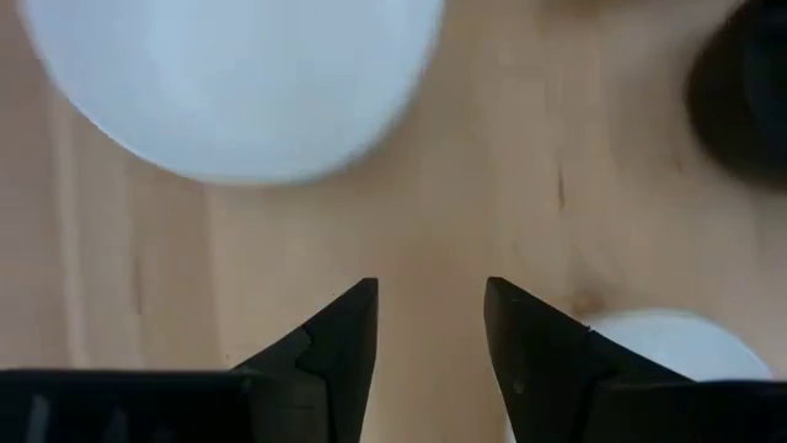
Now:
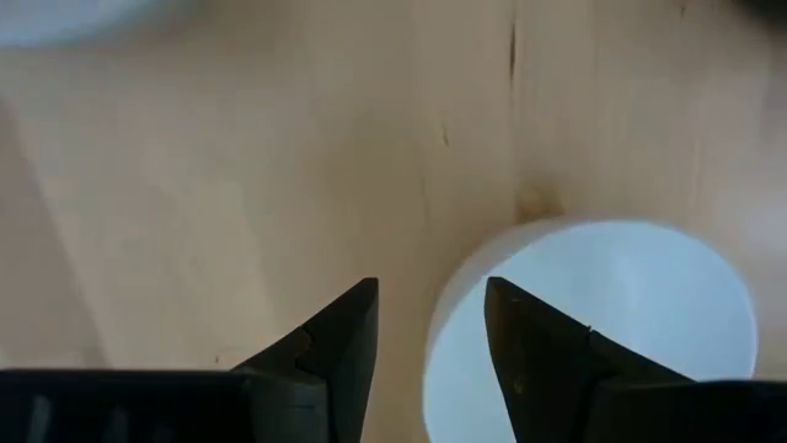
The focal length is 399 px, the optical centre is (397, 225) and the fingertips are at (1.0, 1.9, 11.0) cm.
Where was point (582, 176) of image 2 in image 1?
[623, 285]
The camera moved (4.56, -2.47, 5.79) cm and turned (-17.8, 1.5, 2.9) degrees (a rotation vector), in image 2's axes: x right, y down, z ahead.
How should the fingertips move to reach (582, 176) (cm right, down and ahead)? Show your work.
In image 1: (623, 285)
Lens distortion: small
With the camera's turn undone = (623, 285) rotated by (17.8, -1.5, -2.9) degrees = (610, 149)
Parallax in x = 610 - 582 = 28 px
Pixels from centre = 610 - 397 = 213 px
Depth = (focal length × move right - pixels from centre × move ahead) / parallax = (399 × 4.56 - 213 × 5.79) / 28 = (1819.44 - 1233.27) / 28 = 586.17 / 28 = 20.9 cm
Right of the camera = (x - centre x) × depth / focal length = (582 - 397) × 20.9 / 399 = 9.7 cm
Down from the camera = (y - centre y) × depth / focal length = (176 - 225) × 20.9 / 399 = -2.6 cm
Offset = (right, down, depth) - fingertips = (9.7, -2.6, 20.9) - (1.0, 1.9, 11.0) = (8.7, -4.5, 9.9) cm
Would closing now pinch that exact spot? no
